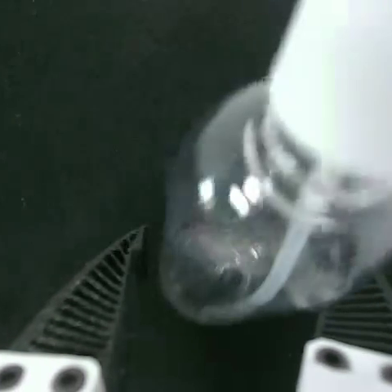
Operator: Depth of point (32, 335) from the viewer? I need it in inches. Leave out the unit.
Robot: 3.4
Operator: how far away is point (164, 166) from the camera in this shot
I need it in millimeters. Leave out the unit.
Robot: 156
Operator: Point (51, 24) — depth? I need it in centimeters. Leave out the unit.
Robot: 17.9
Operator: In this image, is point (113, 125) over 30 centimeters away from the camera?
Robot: No.
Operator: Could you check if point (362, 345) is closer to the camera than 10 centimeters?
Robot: Yes.
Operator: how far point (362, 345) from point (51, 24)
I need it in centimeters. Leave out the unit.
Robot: 18.5
